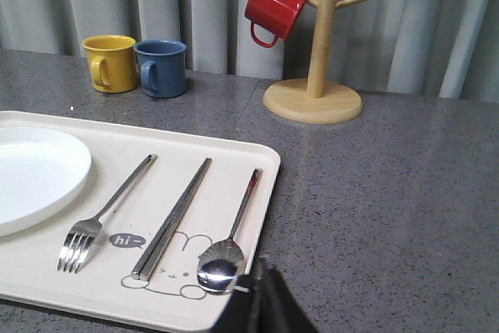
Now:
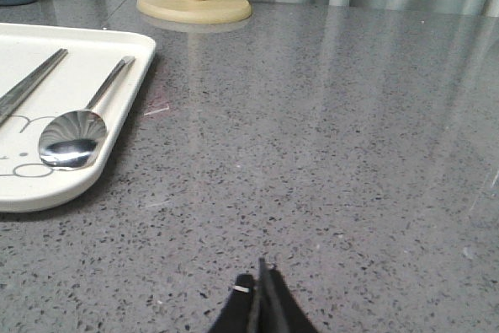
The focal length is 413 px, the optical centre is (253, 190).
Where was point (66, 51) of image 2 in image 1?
[210, 161]
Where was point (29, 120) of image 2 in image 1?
[188, 238]
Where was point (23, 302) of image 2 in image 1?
out of view
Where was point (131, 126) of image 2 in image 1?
[259, 249]
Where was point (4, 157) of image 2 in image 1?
[173, 275]
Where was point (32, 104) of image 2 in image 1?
[189, 220]
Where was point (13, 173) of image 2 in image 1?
[179, 293]
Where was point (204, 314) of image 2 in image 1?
out of view
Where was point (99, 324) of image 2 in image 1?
out of view
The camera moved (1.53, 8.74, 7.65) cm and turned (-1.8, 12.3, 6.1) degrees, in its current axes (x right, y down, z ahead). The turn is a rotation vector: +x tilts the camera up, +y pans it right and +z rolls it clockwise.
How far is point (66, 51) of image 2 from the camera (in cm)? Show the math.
In image 1: (210, 161)
Lens distortion: small
Without the rotation = (210, 161) rotated by (1.8, -12.3, -6.1) degrees = (113, 156)
Disparity in y = 156 − 51 = 105 px
Pixels from centre = 156 − 190 = -34 px
Depth = (focal length × move down − pixels from centre × move ahead) ÷ disparity = (413 × 8.74 − (-34) × 7.65) ÷ 105 = (3609.62 − (-260.1)) ÷ 105 = 3869.72 ÷ 105 = 36.9 cm
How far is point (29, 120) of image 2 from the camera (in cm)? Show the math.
In image 1: (188, 238)
Lens distortion: small
Without the rotation = (188, 238) rotated by (1.8, -12.3, -6.1) degrees = (98, 239)
Disparity in y = 239 − 120 = 119 px
Pixels from centre = 239 − 190 = 49 px
Depth = (focal length × move down − pixels from centre × move ahead) ÷ disparity = (413 × 8.74 − 49 × 7.65) ÷ 119 = (3609.62 − 374.85) ÷ 119 = 3234.77 ÷ 119 = 27.2 cm
